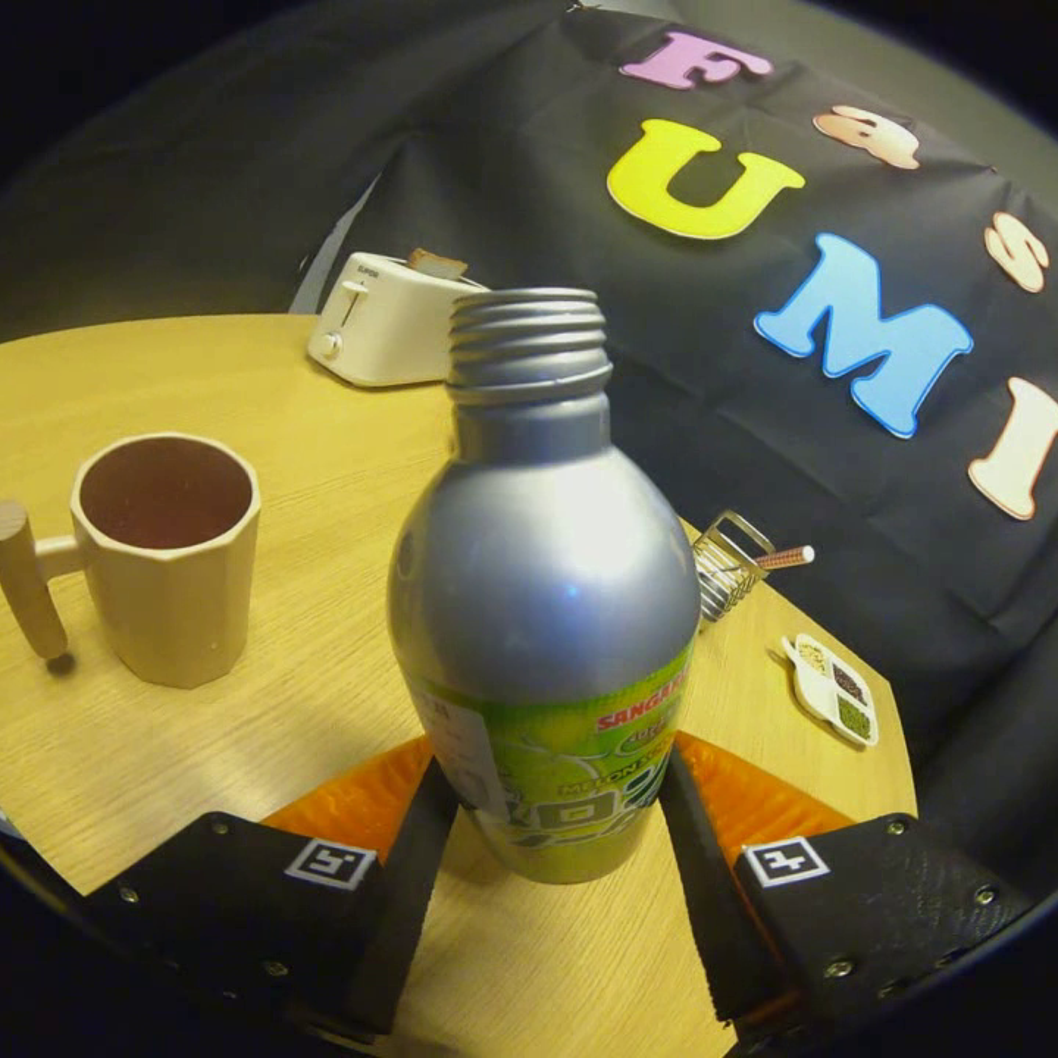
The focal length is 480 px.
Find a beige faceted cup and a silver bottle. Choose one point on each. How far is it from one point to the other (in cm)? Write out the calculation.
Beige faceted cup: at (171, 566), depth ≈ 12.8 cm
Silver bottle: at (541, 587), depth ≈ 7.3 cm
Offset in the image plane ≈ 13.4 cm
Depth offset = 12.8 - 7.3 = 5.5 cm
Straight-line distance = √(offset in the image plane² + depth offset²) = √(13.4² + 5.5²) = 14.5 cm
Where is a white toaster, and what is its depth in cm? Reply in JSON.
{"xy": [382, 315], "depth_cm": 44.1}
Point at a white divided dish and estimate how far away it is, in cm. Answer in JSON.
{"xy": [830, 689], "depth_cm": 42.8}
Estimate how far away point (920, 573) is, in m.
0.623
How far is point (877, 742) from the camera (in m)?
0.415
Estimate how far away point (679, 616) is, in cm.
8.4
